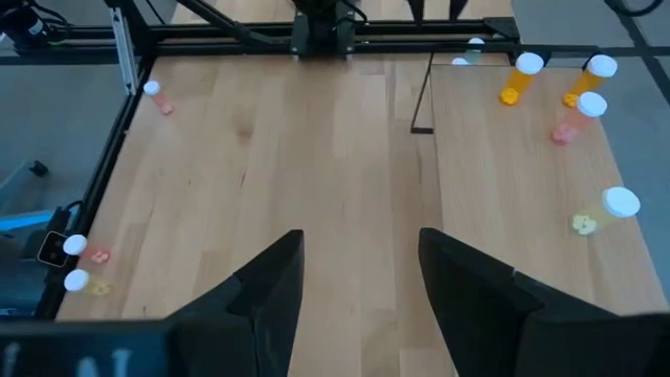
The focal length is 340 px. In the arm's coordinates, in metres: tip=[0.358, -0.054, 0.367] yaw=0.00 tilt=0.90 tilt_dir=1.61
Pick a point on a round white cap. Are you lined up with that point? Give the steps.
Round white cap: at (620, 199)
Spot straight below the gripper: (355, 347)
Error right in the image ≈ 0.227 m
Error up in the image ≈ 0.094 m
Image right, in the arm's axes = (cos(yaw), sin(yaw)) = (cos(0.00), sin(0.00)) = (1.000, 0.000)
Image up, in the arm's axes = (-sin(yaw), cos(yaw)) = (0.000, 1.000)
Move = error right * image right + error up * image up = 0.227 * (1.000, 0.000) + 0.094 * (0.000, 1.000) = (0.227, 0.094) m
Goal = tip + move = (0.358, -0.054) + (0.227, 0.094) = (0.585, 0.040) m
Length of the move = sqrt(0.227^2 + 0.094^2) = 0.246 m
Lined up (within 0.02 m)? 0.246 >= 0.02, so no
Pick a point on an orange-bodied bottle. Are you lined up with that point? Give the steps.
Orange-bodied bottle: at (601, 66)
Spot straight below the gripper: (355, 347)
Error right in the image ≈ 0.272 m
Error up in the image ≈ 0.253 m
Image right, in the arm's axes = (cos(yaw), sin(yaw)) = (cos(0.00), sin(0.00)) = (1.000, 0.000)
Image up, in the arm's axes = (-sin(yaw), cos(yaw)) = (0.000, 1.000)
Move = error right * image right + error up * image up = 0.272 * (1.000, 0.000) + 0.253 * (0.000, 1.000) = (0.272, 0.253) m
Goal = tip + move = (0.358, -0.054) + (0.272, 0.253) = (0.630, 0.199) m
Length of the move = sqrt(0.272^2 + 0.253^2) = 0.371 m
Lined up (within 0.02 m)? 0.371 >= 0.02, so no
